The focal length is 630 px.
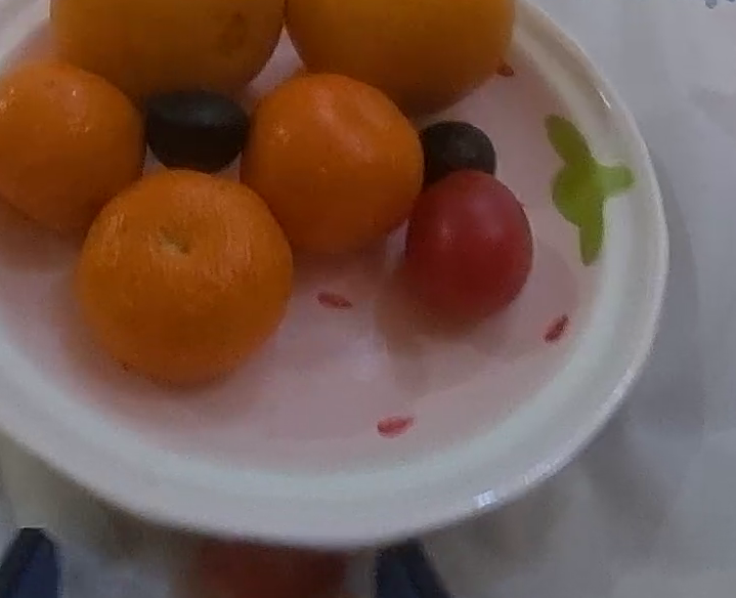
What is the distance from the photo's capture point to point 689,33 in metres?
0.22

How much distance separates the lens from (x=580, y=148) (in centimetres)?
17.7

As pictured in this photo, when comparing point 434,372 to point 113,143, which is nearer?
point 113,143

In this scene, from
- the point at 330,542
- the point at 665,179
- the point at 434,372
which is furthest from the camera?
the point at 665,179

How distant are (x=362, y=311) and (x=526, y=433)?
5.1 cm

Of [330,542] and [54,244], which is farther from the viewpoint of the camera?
[54,244]

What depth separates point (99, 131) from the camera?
0.12m

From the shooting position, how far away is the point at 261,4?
0.15 meters

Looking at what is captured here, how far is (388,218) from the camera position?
0.14 meters

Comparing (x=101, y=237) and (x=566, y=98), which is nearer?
(x=101, y=237)

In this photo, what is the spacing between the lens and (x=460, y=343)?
0.15 metres

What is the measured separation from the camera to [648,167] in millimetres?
165

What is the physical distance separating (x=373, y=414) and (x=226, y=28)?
9.7 cm

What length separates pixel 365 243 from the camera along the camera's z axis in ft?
0.48

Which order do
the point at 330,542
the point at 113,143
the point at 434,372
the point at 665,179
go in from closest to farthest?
the point at 330,542
the point at 113,143
the point at 434,372
the point at 665,179

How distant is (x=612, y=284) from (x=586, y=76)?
71 mm

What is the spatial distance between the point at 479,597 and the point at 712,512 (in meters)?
0.07

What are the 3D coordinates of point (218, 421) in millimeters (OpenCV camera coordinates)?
(-31, 26, 129)

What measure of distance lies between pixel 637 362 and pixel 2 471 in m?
0.14

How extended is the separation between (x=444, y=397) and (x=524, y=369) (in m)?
0.02

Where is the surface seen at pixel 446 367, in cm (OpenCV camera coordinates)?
(1.9, 1.6, 15.0)

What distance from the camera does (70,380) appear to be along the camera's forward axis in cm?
11.9

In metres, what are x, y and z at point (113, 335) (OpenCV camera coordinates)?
(-0.050, 0.007, 0.118)
